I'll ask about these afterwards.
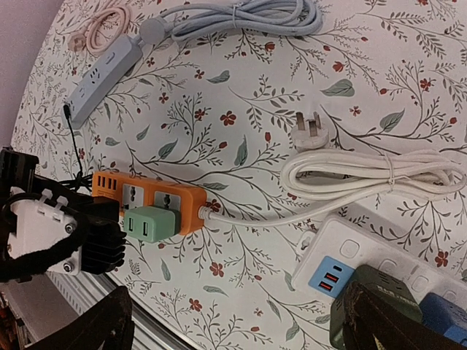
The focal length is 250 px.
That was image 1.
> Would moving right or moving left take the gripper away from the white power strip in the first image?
left
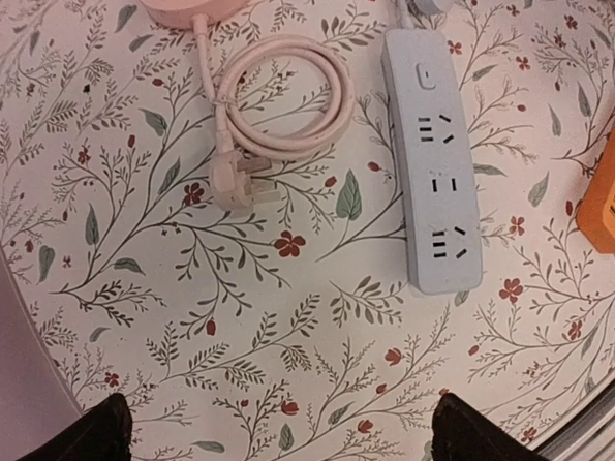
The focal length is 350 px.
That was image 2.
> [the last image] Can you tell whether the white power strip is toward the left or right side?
right
